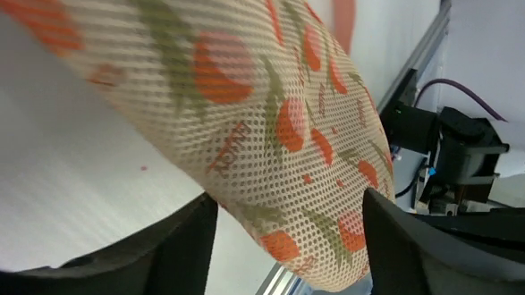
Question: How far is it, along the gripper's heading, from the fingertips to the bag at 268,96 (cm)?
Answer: 3.0 cm

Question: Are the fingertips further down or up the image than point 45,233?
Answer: up

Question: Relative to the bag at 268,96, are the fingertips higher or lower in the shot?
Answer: lower

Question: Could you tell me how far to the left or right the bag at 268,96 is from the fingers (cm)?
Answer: 0.8 cm left

